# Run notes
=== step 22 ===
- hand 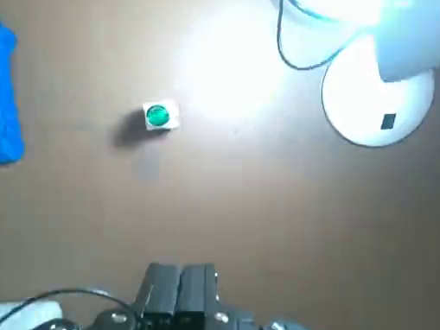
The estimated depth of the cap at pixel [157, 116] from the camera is 34.3 centimeters.
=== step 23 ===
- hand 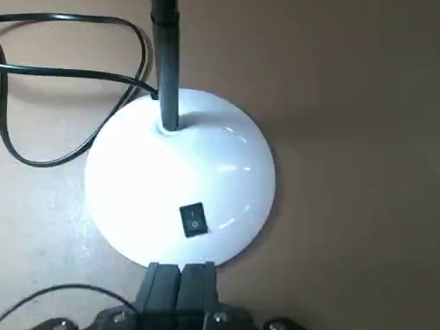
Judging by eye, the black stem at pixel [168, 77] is 17.1 centimeters from the camera.
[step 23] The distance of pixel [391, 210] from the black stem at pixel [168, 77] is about 20.0 centimeters.
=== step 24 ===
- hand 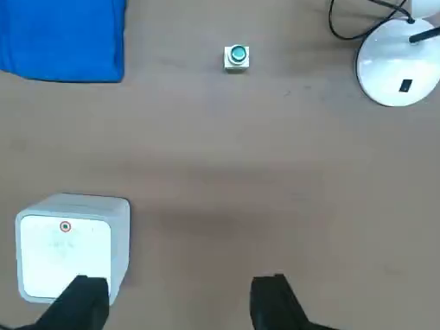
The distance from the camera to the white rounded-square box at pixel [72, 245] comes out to 47.4 centimeters.
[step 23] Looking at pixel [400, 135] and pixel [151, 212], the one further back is pixel [400, 135].
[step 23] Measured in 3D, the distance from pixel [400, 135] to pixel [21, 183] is 30.2 centimeters.
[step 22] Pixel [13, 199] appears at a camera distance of 42.0 centimeters.
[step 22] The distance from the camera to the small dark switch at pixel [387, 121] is 41.6 centimeters.
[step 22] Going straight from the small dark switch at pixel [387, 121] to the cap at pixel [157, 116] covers 27.7 centimeters.
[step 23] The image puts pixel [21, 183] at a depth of 24.0 centimeters.
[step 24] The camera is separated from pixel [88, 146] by 56.7 centimeters.
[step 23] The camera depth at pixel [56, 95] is 26.3 centimeters.
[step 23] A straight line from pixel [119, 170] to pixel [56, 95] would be 8.7 centimeters long.
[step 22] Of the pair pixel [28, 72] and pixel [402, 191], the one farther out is pixel [402, 191].
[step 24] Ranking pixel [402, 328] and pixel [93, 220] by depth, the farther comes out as pixel [402, 328].
